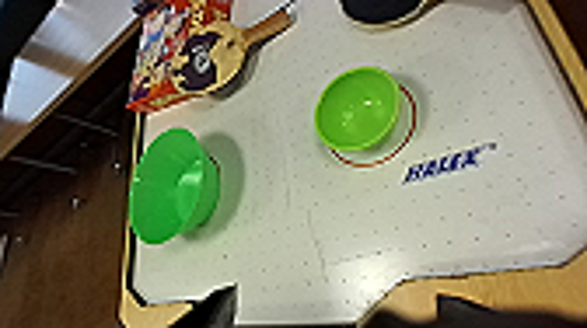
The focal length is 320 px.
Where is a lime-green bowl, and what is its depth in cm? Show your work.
Position in the image: (358, 109)
Endpoints: (319, 108), (400, 108)
Size in the image = 400 − 319 = 81 px
Real size ≈ 10.3 cm
Distance = focal length × real size ÷ size in the image = 320 × 10.3 ÷ 81 = 40.7 cm
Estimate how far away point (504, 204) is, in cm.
31.2
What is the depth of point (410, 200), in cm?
36.9
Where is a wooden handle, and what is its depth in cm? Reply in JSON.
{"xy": [277, 22], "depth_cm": 56.4}
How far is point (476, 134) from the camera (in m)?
0.34
